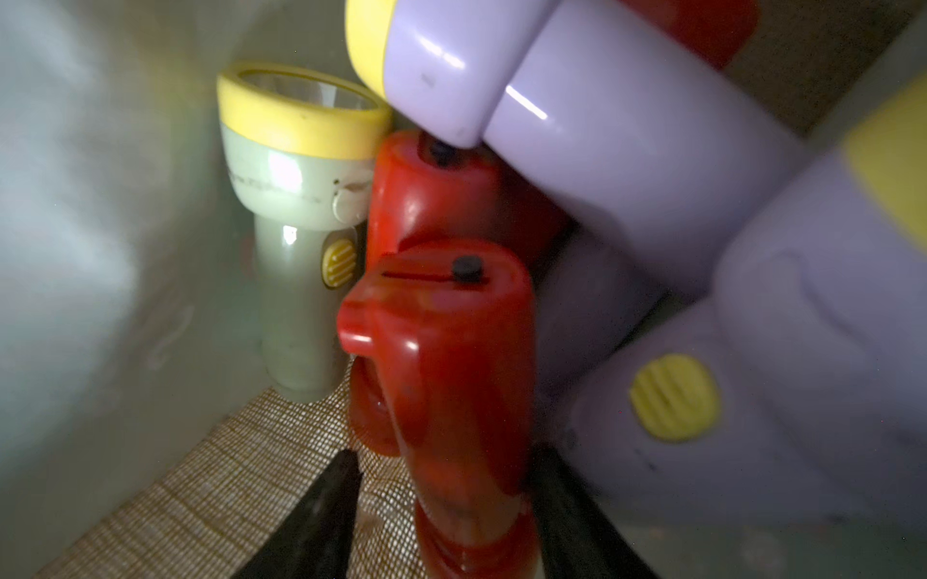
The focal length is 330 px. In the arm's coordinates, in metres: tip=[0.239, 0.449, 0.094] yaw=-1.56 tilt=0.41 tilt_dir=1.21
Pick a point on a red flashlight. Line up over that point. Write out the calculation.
Red flashlight: pixel (451, 351)
Where the gripper would land: (451, 469)
Error right in the image ≈ 0.007 m
Error up in the image ≈ 0.047 m
Image right, in the arm's axes = (cos(yaw), sin(yaw)) = (cos(-1.56), sin(-1.56)) = (0.011, -1.000)
Image up, in the arm's axes = (-sin(yaw), cos(yaw)) = (1.000, 0.011)
Move = error right · image right + error up · image up = 0.007 · (0.011, -1.000) + 0.047 · (1.000, 0.011) = (0.047, -0.006) m
Goal = tip + move = (0.239, 0.449) + (0.047, -0.006) = (0.286, 0.443) m
Distance to move = √(0.047² + (-0.006)²) = 0.047 m
Lined up to begin with (within 0.02 m)? 0.047 ≥ 0.02, so no
